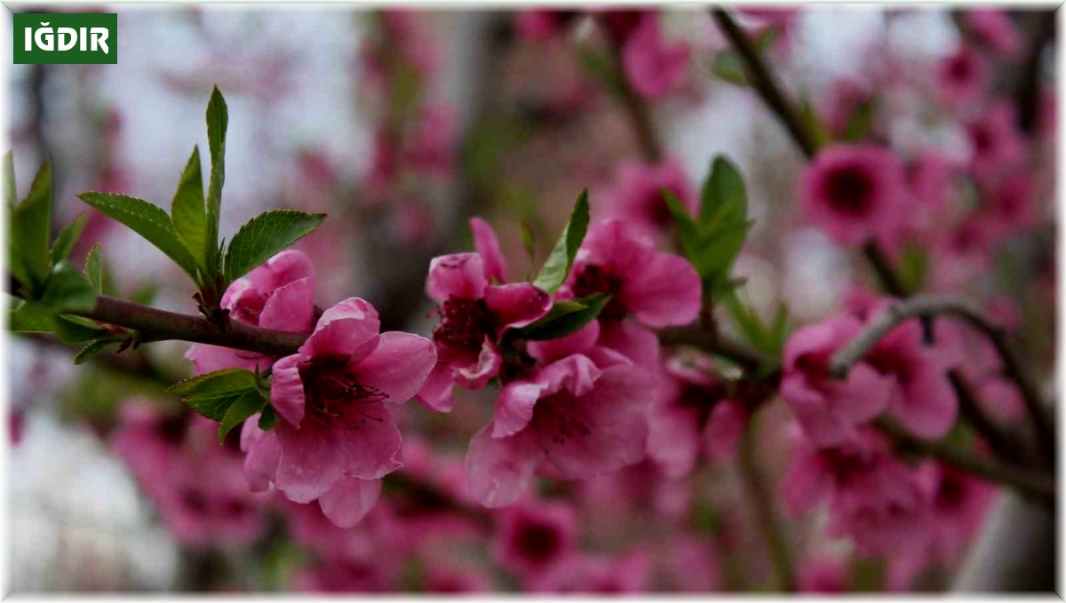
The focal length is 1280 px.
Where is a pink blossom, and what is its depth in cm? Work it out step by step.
Pixel: (337, 412)
Opposite edges: (297, 500), (375, 310)
Size in the image = sqrt((375 - 297)^2 + (500 - 310)^2) = 205 px
True size ≈ 3.6 cm
Distance from the camera = focal length * true size / size in the image = 1280 * 3.6 / 205 = 22.5 cm
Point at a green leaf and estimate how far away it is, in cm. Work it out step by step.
Pixel: (217, 176)
Opposite edges: (212, 276), (217, 86)
Size in the image = sqrt((217 - 212)^2 + (276 - 86)^2) = 190 px
True size ≈ 3.2 cm
Distance from the camera = focal length * true size / size in the image = 1280 * 3.2 / 190 = 21.6 cm
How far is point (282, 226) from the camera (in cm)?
21.9
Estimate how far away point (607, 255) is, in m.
0.259
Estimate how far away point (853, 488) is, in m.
0.330
